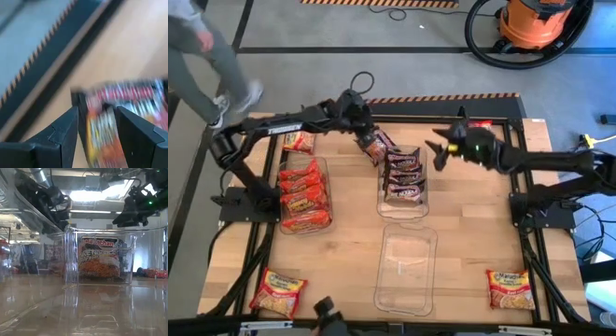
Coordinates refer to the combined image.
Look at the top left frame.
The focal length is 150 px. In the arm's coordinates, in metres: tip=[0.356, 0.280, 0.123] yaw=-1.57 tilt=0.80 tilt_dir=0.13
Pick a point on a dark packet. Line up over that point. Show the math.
Dark packet: pixel (97, 128)
Going straight down, the gripper lands at: (99, 130)
Gap right in the picture ≈ -0.002 m
Gap up in the picture ≈ 0.002 m
Picture right, in the arm's axes = (cos(yaw), sin(yaw)) = (cos(-1.57), sin(-1.57)) = (0.001, -1.000)
Picture up, in the arm's axes = (-sin(yaw), cos(yaw)) = (1.000, 0.001)
Move = gap right × picture right + gap up × picture up = -0.002 × (0.001, -1.000) + 0.002 × (1.000, 0.001) = (0.002, 0.002) m
Goal = tip + move = (0.356, 0.280) + (0.002, 0.002) = (0.358, 0.282) m
Length of the move = √(0.002² + 0.002²) = 0.003 m
Already lined up (within 0.02 m)? 0.003 < 0.02, so yes
